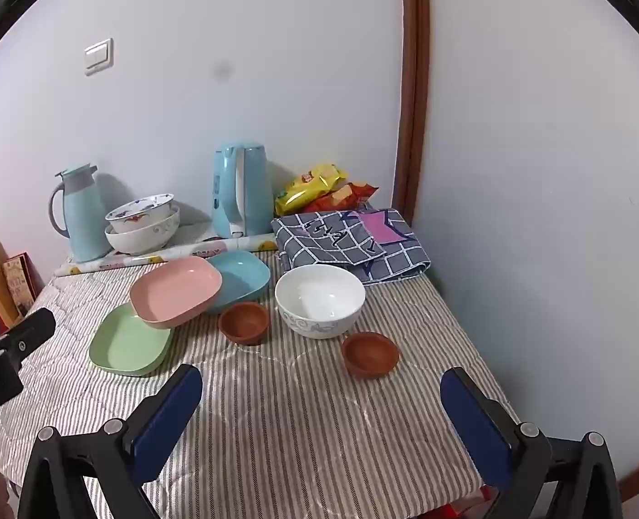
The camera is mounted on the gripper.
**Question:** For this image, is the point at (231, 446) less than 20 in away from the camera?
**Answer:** yes

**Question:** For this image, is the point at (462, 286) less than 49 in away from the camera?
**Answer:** yes

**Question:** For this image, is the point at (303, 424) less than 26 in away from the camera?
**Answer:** yes

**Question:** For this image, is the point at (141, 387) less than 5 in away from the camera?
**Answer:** no

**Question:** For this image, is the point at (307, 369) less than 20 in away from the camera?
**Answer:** yes

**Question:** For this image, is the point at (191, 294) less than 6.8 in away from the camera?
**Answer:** no

